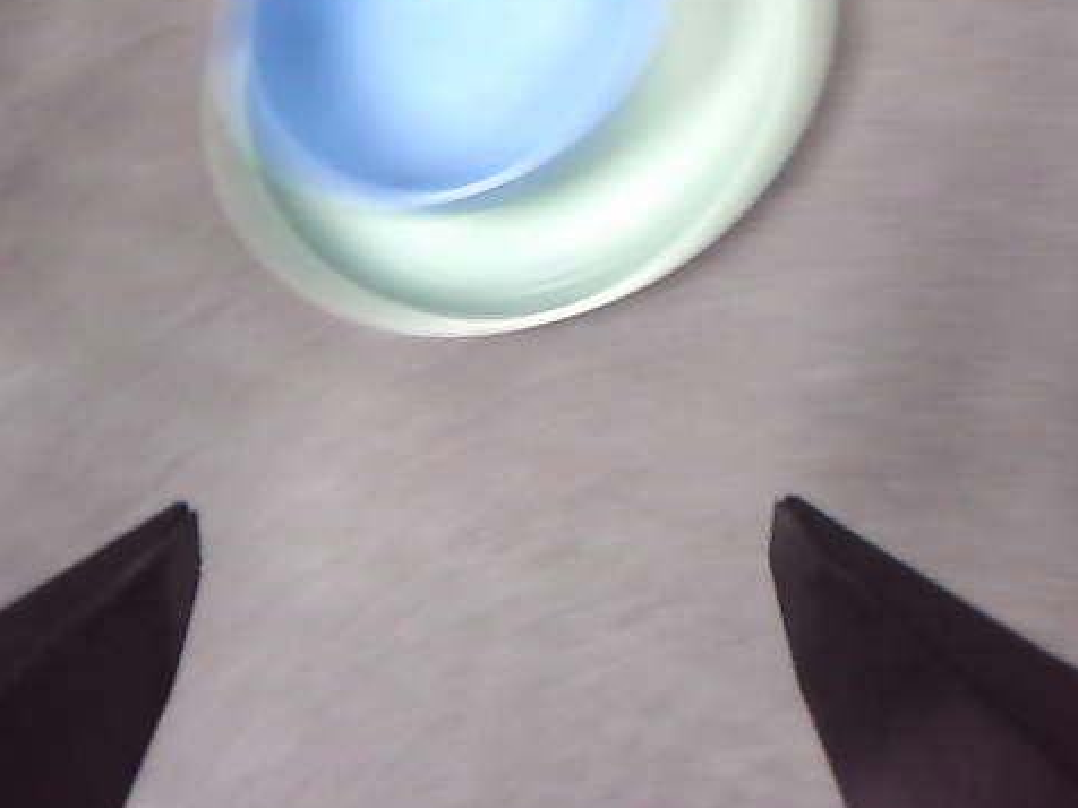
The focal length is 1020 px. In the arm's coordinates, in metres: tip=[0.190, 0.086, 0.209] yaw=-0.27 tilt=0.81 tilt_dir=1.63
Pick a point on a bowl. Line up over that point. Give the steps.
Bowl: at (456, 1)
Going straight down, the gripper lands at: (697, 630)
Gap right in the picture ≈ -0.072 m
Gap up in the picture ≈ 0.224 m
Picture right, in the arm's axes = (cos(yaw), sin(yaw)) = (cos(-0.27), sin(-0.27)) = (0.964, -0.267)
Picture up, in the arm's axes = (-sin(yaw), cos(yaw)) = (0.267, 0.964)
Move = gap right · picture right + gap up · picture up = -0.072 · (0.964, -0.267) + 0.224 · (0.267, 0.964) = (-0.010, 0.235) m
Target = tip + move = (0.190, 0.086) + (-0.010, 0.235) = (0.180, 0.321) m
Length of the move = √((-0.010)² + 0.235²) = 0.235 m
Lined up already (within 0.02 m)? 0.235 ≥ 0.02, so no
